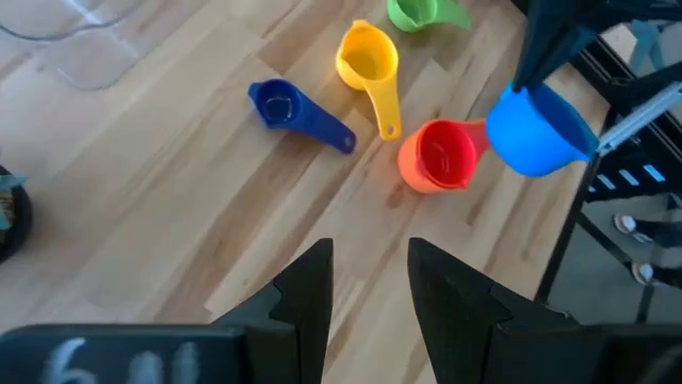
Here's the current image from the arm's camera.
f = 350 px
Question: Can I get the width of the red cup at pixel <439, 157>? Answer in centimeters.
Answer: About 10.1 cm.

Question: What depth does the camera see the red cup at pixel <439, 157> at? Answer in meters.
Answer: About 0.436 m.

